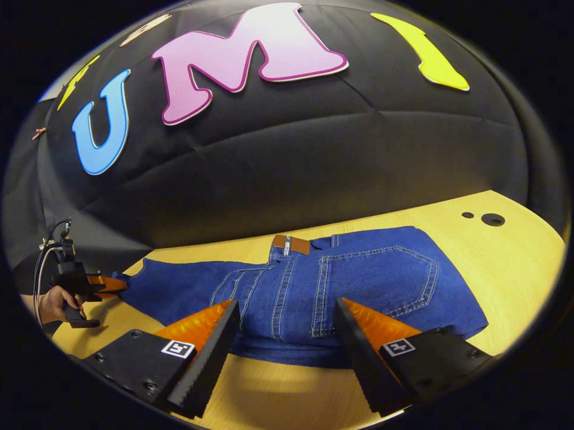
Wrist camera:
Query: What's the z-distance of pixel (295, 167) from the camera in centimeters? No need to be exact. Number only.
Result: 32
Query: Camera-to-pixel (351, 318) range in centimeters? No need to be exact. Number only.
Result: 11
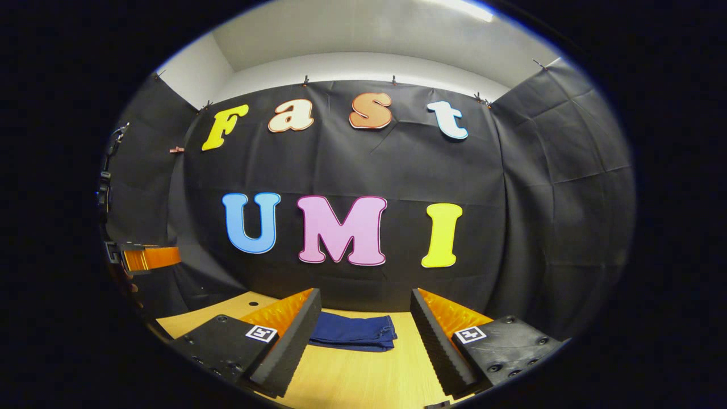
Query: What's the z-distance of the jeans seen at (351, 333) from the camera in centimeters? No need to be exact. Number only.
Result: 51
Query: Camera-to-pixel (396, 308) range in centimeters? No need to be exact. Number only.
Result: 72
